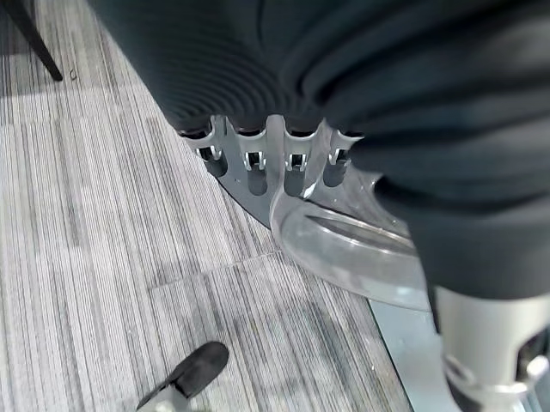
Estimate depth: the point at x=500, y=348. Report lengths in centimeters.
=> Close to 6.9 centimeters.
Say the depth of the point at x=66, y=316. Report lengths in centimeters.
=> I'd estimate 46.4 centimeters.
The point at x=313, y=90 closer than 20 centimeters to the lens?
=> yes
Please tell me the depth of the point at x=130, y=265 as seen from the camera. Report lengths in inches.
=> The camera is 20.3 inches from the point at x=130, y=265.
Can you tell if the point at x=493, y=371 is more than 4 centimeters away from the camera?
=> yes
